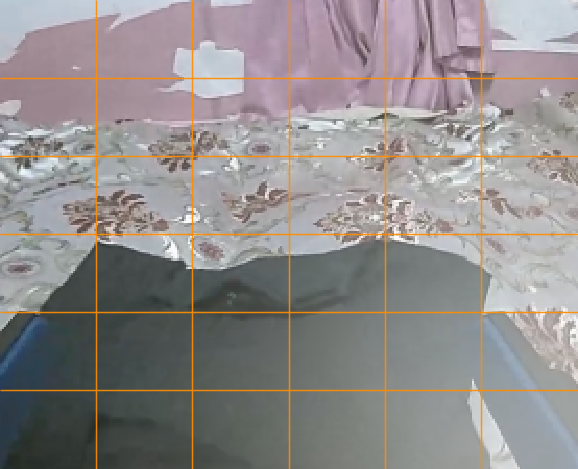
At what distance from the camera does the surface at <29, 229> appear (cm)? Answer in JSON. {"result_cm": 71.3}
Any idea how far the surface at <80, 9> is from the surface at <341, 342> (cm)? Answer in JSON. {"result_cm": 132.4}
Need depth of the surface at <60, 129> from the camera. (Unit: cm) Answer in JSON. {"result_cm": 122.2}
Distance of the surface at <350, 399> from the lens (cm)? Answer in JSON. {"result_cm": 38.4}
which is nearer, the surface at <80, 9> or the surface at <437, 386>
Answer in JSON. {"result": "surface at <437, 386>"}
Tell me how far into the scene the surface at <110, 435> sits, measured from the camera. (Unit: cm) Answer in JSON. {"result_cm": 39.8}
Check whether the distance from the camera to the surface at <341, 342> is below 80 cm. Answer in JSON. {"result": true}
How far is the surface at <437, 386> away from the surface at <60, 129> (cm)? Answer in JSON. {"result_cm": 118.4}
